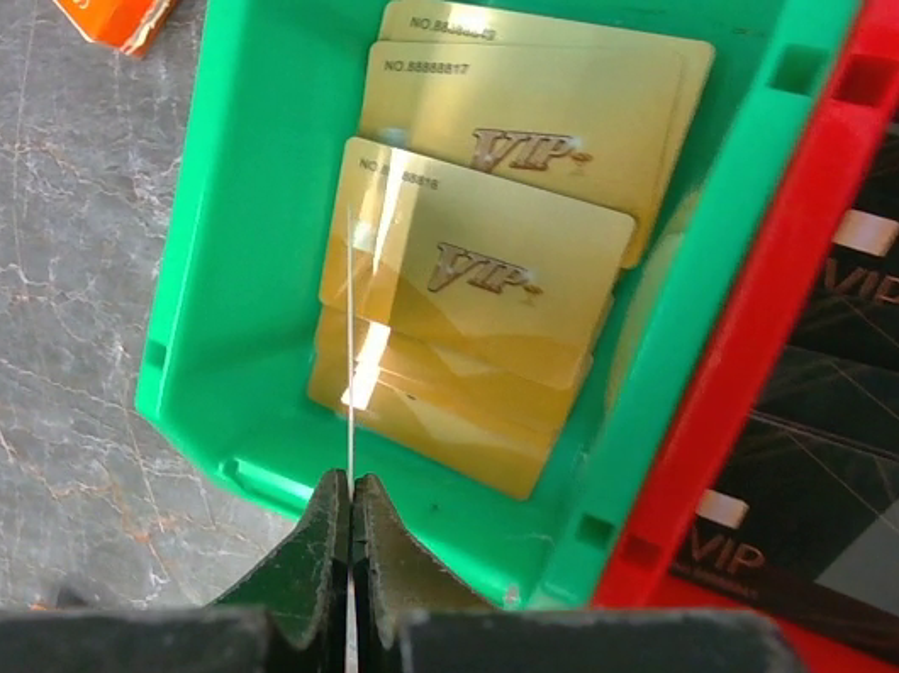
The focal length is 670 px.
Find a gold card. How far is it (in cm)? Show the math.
Position in the image: (572, 122)
Edge pixels: (364, 111), (661, 161)
Apparent size = √((661 - 364)² + (161 - 111)²) = 301 px
Actual size ≈ 8.6 cm
Distance = focal length × actual size / apparent size = 670 × 8.6 / 301 = 19.1 cm
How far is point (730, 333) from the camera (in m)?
0.12
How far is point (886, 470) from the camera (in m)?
0.17
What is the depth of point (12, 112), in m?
0.27
